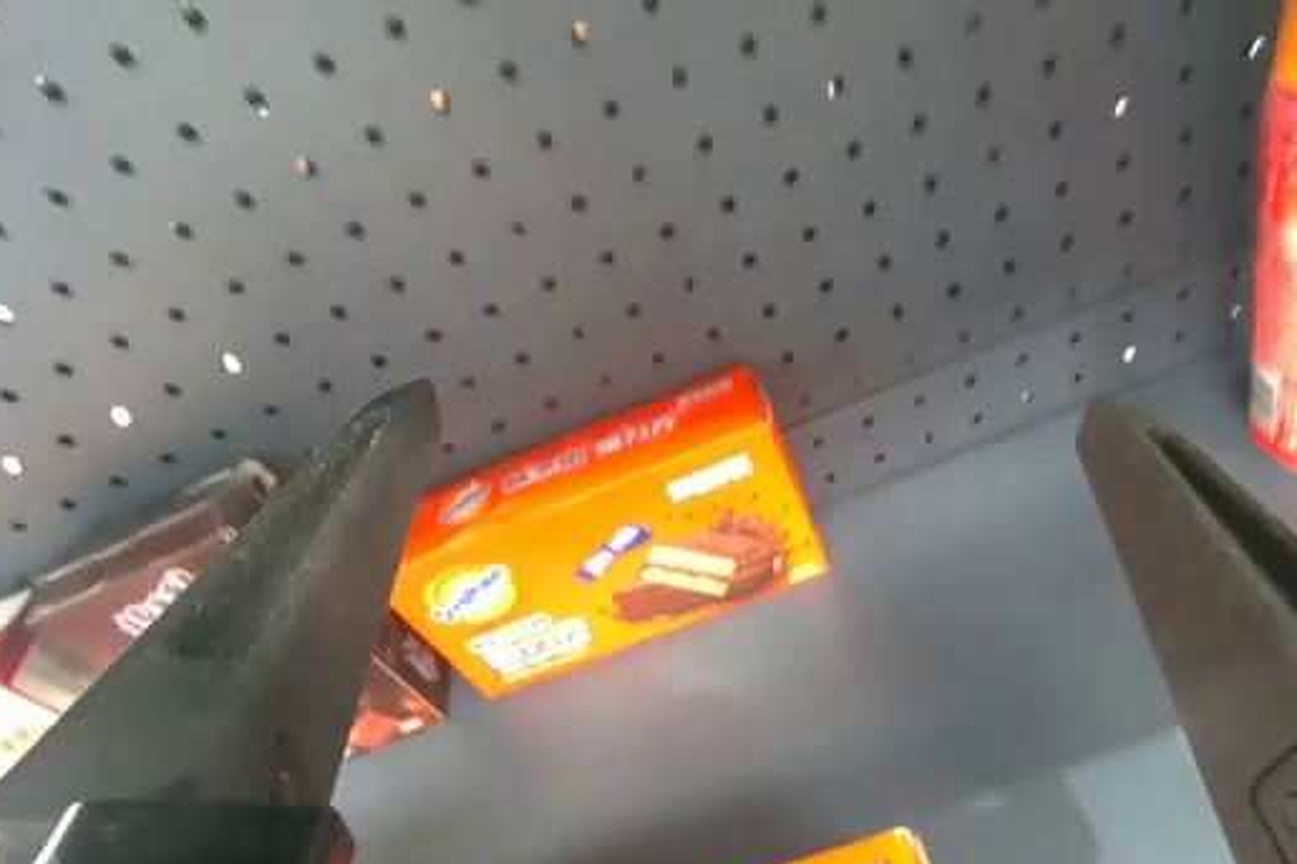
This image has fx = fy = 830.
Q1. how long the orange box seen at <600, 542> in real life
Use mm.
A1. close to 171 millimetres

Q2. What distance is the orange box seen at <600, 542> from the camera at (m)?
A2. I'd estimate 0.334 metres.

